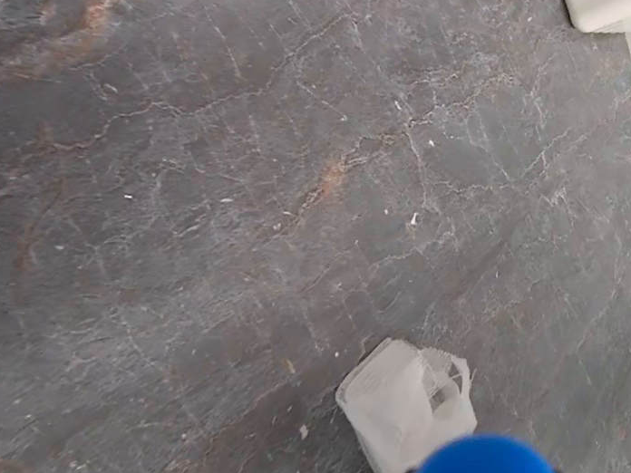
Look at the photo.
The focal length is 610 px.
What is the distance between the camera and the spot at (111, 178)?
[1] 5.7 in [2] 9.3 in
[2] 9.3 in
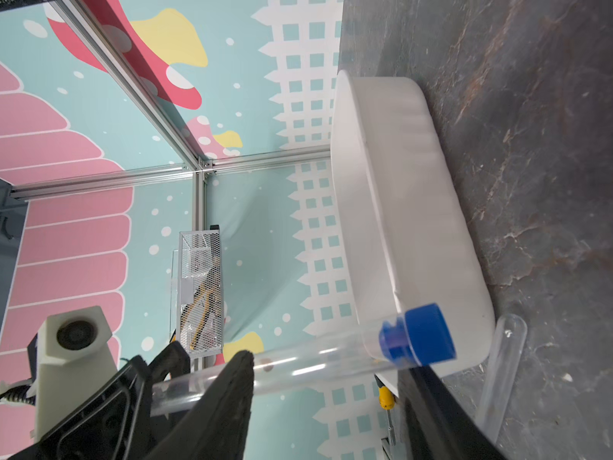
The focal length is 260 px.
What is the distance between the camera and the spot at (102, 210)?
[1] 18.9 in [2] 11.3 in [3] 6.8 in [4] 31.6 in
[4] 31.6 in
